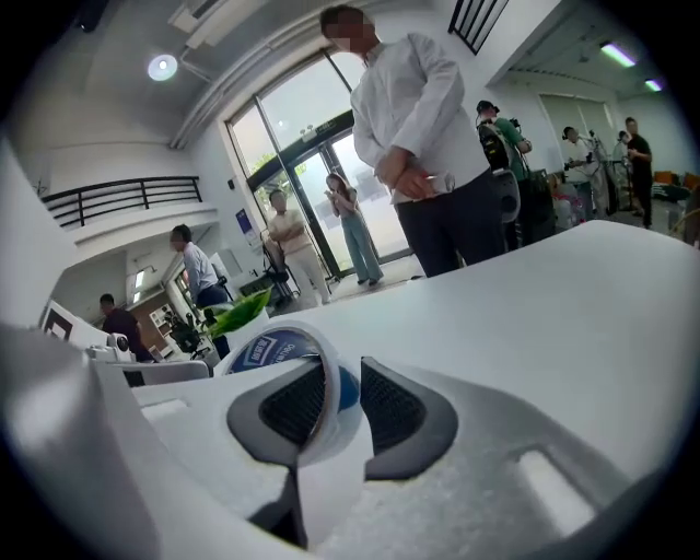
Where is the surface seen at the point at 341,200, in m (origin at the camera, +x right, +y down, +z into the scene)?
(-0.068, -0.992, 2.028)

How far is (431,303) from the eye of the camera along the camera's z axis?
30.0 cm

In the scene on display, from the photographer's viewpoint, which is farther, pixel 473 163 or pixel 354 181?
pixel 354 181

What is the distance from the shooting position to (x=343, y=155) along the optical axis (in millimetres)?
2459

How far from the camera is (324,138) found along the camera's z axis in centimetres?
235.3

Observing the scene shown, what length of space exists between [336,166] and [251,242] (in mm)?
2352

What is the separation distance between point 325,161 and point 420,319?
3.154 m

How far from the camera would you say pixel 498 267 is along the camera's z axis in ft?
0.948

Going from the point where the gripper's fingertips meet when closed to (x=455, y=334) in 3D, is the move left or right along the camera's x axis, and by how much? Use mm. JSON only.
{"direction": "right", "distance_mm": 166}

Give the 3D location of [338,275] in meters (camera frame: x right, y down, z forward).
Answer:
(-0.167, -0.043, 3.208)

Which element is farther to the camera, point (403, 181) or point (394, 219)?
point (394, 219)

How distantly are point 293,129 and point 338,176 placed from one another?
5.707 feet

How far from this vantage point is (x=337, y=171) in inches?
101.78

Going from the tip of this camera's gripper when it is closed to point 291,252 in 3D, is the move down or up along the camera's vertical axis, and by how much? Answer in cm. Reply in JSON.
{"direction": "up", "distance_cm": 35.9}

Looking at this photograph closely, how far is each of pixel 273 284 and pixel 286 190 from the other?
1939 mm

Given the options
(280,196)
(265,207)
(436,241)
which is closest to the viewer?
(436,241)

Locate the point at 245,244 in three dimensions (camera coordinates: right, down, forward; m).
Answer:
(-2.277, -0.738, 3.347)

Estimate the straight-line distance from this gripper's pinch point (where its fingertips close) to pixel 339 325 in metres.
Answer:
0.269

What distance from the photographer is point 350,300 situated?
471 millimetres

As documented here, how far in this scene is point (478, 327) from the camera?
198mm

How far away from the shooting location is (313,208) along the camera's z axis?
2948 millimetres

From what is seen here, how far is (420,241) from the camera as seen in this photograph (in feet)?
2.059

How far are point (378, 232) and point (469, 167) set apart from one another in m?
2.482

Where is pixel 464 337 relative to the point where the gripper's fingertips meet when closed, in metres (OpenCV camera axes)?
(0.172, 0.032, 0.091)

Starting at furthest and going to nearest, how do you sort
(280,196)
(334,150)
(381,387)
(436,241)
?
1. (334,150)
2. (280,196)
3. (436,241)
4. (381,387)

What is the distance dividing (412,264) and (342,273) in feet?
4.407

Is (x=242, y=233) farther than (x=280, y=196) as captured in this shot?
Yes
